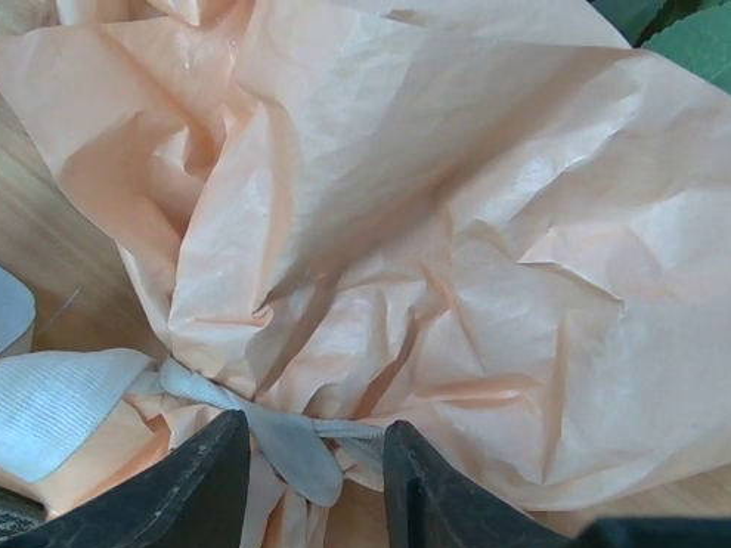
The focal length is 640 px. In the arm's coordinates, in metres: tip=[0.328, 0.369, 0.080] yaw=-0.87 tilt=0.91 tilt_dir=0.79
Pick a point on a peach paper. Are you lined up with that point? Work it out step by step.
Peach paper: at (464, 229)
Going straight down, the gripper lands at: (315, 426)
Gap right in the image ≈ 0.036 m
Gap up in the image ≈ 0.044 m
Image right, in the arm's axes = (cos(yaw), sin(yaw)) = (cos(-0.87), sin(-0.87)) = (0.645, -0.764)
Image up, in the arm's axes = (-sin(yaw), cos(yaw)) = (0.764, 0.645)
Move = gap right × image right + gap up × image up = 0.036 × (0.645, -0.764) + 0.044 × (0.764, 0.645) = (0.057, 0.001) m
New position = tip + move = (0.328, 0.369) + (0.057, 0.001) = (0.385, 0.370) m
Length of the move = √(0.057² + 0.001²) = 0.057 m
Lined up (within 0.02 m)? 0.057 ≥ 0.02, so no
